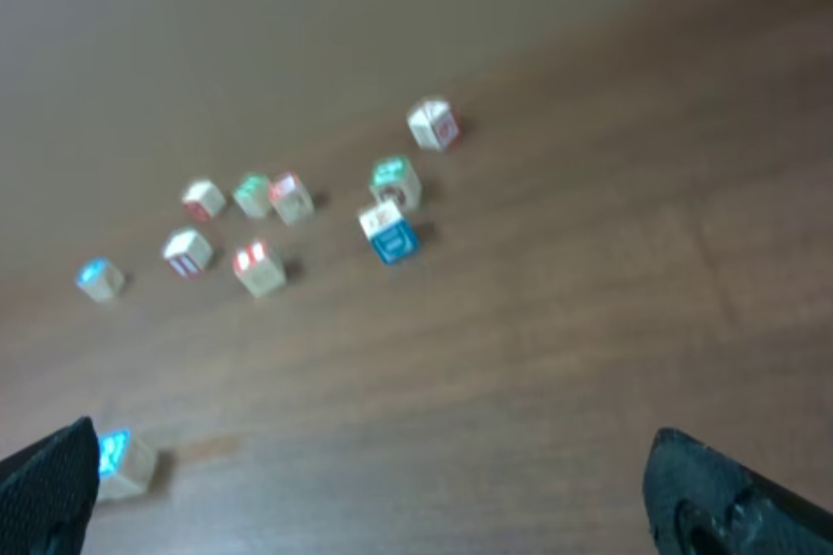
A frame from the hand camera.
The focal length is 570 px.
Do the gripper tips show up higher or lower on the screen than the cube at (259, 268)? Lower.
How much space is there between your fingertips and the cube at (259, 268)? Approximately 37.1 cm.
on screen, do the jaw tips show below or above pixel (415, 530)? Above.
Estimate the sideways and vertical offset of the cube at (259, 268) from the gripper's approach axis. 9.3 cm left / 13.4 cm down.
